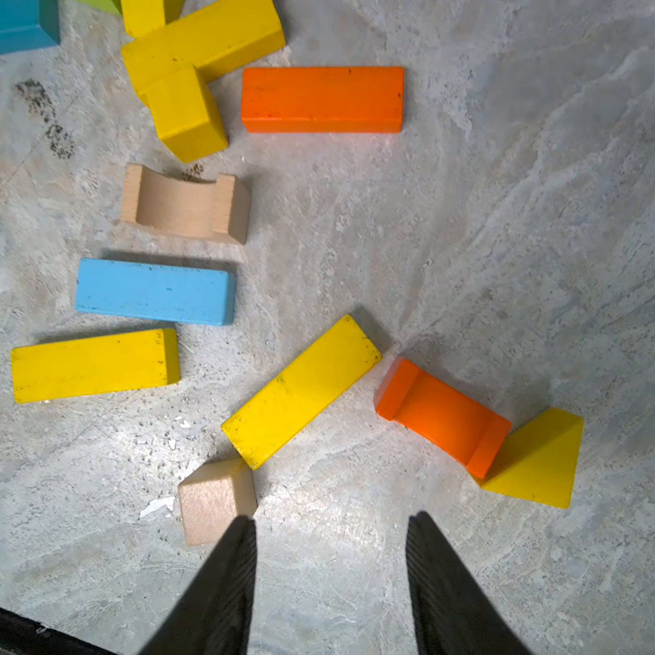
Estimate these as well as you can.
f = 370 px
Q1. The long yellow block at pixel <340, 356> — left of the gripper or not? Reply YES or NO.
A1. NO

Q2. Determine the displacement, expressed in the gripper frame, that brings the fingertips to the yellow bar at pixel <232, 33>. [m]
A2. 0.051 m left, then 0.133 m up, then 0.192 m forward

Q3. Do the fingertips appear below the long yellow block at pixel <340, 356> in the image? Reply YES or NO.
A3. YES

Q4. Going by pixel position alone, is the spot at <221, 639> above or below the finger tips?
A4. below

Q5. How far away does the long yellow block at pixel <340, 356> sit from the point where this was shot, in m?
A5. 0.199 m

